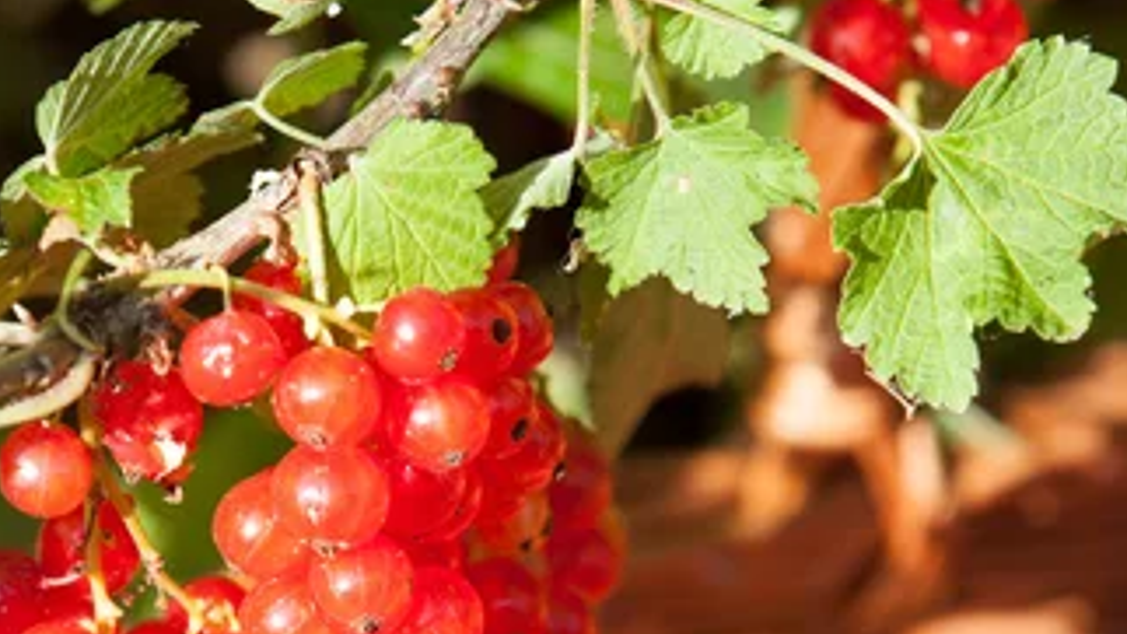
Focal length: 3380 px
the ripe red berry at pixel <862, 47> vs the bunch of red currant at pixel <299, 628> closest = The bunch of red currant
